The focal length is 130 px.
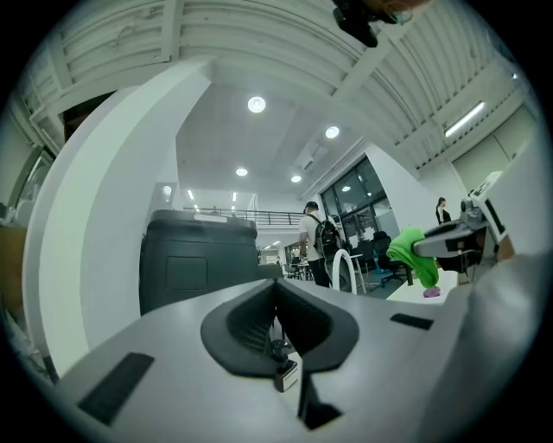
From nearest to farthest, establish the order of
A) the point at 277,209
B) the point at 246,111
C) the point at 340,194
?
the point at 246,111, the point at 340,194, the point at 277,209

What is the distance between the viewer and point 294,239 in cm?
663.9

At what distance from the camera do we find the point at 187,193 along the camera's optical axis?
5.061m

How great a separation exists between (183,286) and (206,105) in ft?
15.480

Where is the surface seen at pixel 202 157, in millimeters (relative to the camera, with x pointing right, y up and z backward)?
(-2759, 2290, -4365)

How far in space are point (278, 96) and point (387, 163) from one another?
4.179 metres

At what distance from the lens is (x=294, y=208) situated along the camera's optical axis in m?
7.260

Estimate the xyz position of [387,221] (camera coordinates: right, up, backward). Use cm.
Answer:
(411.3, -16.3, -384.7)

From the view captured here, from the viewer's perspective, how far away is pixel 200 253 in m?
0.461

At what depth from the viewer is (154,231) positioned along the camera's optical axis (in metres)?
0.401

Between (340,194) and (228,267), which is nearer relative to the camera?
(228,267)

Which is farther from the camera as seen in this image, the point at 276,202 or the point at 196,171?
the point at 276,202

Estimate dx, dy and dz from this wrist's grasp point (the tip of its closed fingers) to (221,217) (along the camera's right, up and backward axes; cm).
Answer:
(-22.1, 4.9, -39.1)

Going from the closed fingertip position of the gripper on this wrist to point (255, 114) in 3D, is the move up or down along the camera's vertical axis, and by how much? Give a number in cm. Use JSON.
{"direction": "up", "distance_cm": 328.0}

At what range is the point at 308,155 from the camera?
16.359ft

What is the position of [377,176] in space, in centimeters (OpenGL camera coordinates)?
(396.7, 156.8, -413.1)

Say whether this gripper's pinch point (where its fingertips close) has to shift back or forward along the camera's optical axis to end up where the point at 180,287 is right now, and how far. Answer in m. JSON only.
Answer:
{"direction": "forward", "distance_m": 0.266}

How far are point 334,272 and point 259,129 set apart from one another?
484.4 cm

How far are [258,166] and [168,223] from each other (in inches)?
209.36

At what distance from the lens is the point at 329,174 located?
227.24 inches

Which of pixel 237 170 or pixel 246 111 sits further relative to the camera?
pixel 237 170

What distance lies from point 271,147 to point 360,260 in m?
4.634

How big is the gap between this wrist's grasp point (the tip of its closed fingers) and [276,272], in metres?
1.146

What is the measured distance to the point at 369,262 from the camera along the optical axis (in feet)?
7.636

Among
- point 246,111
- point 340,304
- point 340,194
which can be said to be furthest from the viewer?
point 340,194

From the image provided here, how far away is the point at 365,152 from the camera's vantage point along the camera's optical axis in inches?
165.61

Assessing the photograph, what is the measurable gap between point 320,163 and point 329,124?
1807 mm
